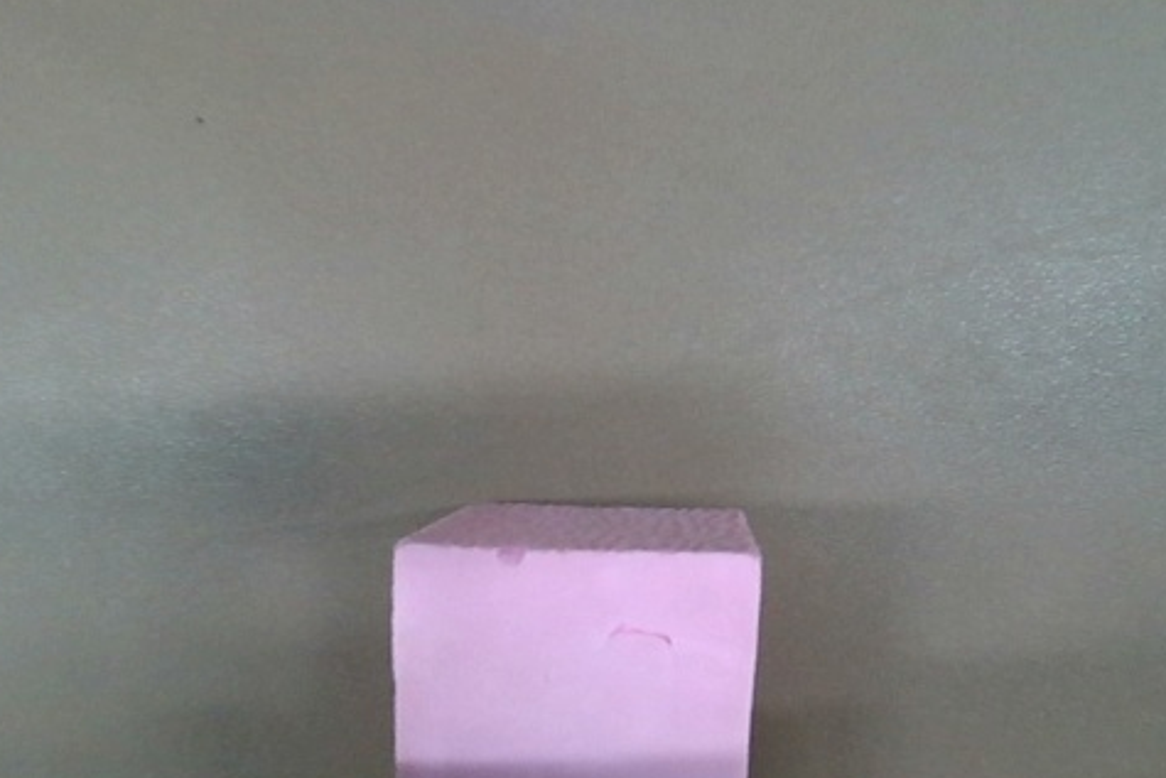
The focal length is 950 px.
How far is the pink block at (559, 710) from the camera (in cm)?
15.6
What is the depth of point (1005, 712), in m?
0.210
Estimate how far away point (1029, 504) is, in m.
0.206
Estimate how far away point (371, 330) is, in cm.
21.2
